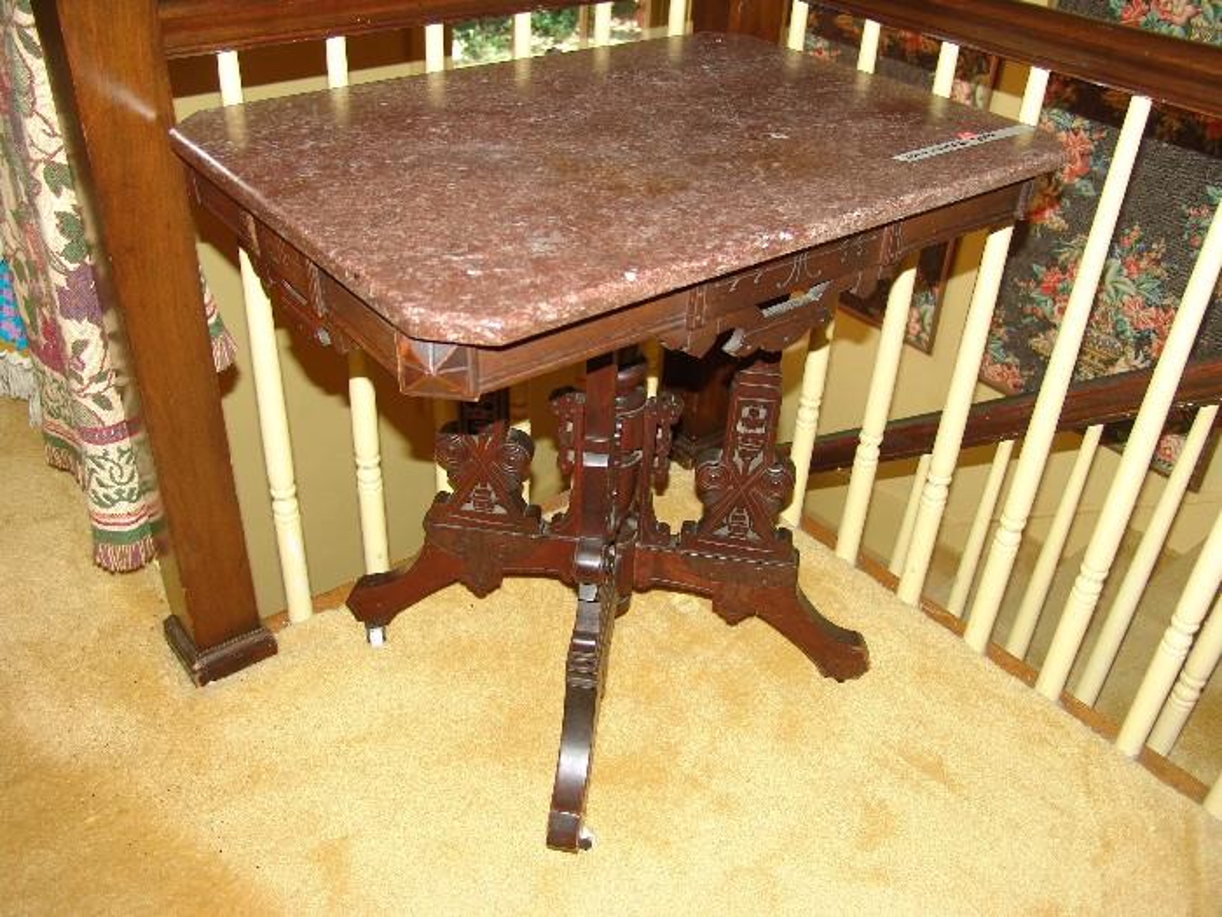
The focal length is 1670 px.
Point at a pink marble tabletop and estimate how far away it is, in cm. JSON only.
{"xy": [590, 173], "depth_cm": 159.4}
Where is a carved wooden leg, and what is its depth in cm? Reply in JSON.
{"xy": [753, 533], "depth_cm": 193.5}
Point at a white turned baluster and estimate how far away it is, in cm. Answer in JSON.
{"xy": [269, 402], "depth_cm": 185.3}
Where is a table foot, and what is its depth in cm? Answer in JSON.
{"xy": [580, 717], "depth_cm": 178.2}
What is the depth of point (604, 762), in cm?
185.4
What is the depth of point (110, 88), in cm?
158.5
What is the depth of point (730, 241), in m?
1.490
